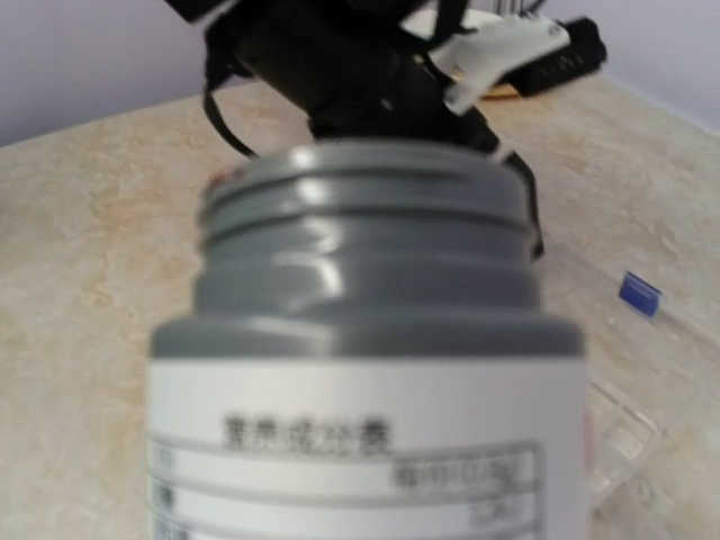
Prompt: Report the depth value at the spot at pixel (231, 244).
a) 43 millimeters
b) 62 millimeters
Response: b

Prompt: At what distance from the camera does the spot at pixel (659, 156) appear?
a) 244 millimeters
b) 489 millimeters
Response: b

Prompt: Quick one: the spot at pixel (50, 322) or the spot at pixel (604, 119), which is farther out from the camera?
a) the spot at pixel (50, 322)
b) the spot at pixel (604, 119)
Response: b

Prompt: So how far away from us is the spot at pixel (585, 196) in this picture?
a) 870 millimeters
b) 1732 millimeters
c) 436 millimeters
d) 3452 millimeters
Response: c

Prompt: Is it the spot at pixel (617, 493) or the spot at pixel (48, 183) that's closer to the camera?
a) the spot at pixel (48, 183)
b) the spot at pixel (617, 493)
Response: b

